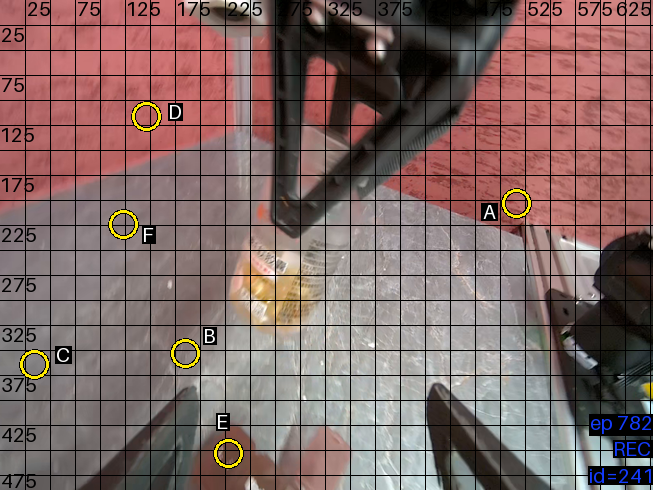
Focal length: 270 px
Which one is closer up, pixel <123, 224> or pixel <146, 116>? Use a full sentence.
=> Of pixel <123, 224> and pixel <146, 116>, the lower depth value goes to pixel <123, 224>.
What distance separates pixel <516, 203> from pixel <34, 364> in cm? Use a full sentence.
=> distance from pixel <516, 203> to pixel <34, 364> is roughly 77.2 cm
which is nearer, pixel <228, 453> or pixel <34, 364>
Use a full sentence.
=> Between pixel <228, 453> and pixel <34, 364>, the one closer to the camera is pixel <228, 453>.
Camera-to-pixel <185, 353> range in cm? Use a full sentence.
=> Judging by eye, pixel <185, 353> is 26.7 cm from the camera.
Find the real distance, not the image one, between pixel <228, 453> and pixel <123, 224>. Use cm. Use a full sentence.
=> The segment joining pixel <228, 453> and pixel <123, 224> has a length of 34.1 cm.
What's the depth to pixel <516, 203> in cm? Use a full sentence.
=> The distance from the camera to pixel <516, 203> is 59.7 cm.
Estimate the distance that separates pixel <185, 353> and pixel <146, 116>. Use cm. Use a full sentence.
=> A straight line from pixel <185, 353> to pixel <146, 116> would be 47.7 cm long.
